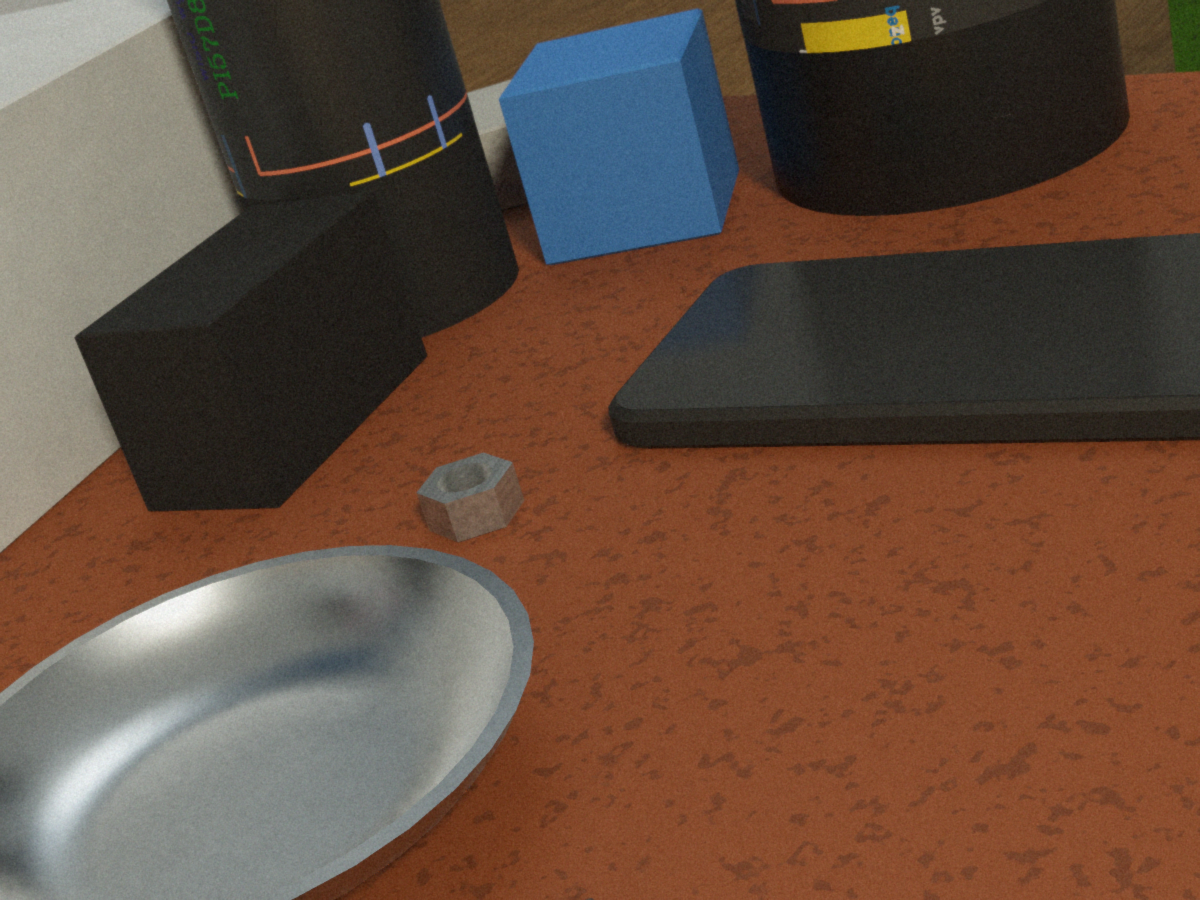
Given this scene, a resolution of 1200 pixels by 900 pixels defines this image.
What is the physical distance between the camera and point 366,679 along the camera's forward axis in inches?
10.89

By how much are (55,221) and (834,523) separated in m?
0.195

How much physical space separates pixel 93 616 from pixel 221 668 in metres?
0.056

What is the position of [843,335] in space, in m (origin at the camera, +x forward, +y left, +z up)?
(0.335, -0.047, 0.022)

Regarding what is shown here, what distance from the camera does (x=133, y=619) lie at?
0.942ft

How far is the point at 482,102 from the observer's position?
19.78 inches

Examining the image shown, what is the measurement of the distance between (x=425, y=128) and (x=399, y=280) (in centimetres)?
3.7

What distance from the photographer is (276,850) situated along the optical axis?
0.797 feet

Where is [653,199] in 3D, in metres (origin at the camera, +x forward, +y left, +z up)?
(0.423, -0.013, 0.060)

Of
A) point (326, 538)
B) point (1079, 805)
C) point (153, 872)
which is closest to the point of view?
point (1079, 805)

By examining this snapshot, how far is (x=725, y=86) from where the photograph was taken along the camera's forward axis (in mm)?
3177

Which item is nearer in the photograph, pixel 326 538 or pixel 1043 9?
pixel 326 538

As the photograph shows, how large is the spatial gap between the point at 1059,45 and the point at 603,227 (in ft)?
0.374

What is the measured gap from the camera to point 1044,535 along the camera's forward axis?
27.1 cm

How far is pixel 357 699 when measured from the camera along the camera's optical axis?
0.272m

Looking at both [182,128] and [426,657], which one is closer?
[426,657]

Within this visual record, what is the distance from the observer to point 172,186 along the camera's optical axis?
423 mm

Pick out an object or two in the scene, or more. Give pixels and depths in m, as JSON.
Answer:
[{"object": "bowl", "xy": [259, 729], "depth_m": 0.272}, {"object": "block", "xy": [255, 354], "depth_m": 0.346}]
